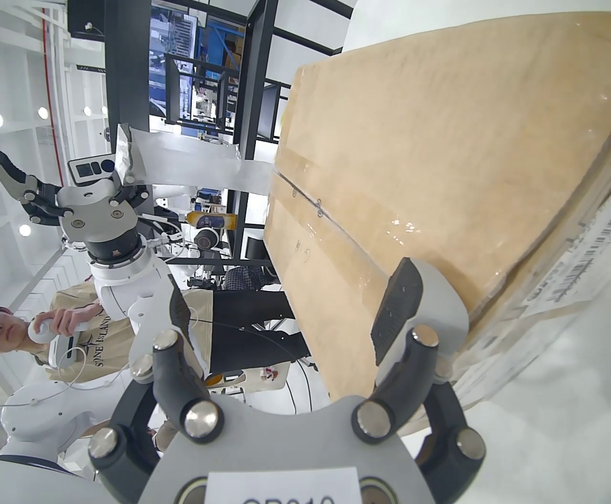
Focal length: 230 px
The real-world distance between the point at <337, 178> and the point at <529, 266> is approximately 11.2cm.
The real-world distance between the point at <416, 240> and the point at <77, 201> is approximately 31.1cm.
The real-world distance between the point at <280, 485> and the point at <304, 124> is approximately 22.5cm.
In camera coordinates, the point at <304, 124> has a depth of 20.3cm.
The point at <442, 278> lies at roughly 8.3cm from the camera.
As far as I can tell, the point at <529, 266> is 7.3cm from the camera.
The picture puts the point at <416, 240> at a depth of 10.0cm.
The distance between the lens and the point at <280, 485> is 4.6cm.
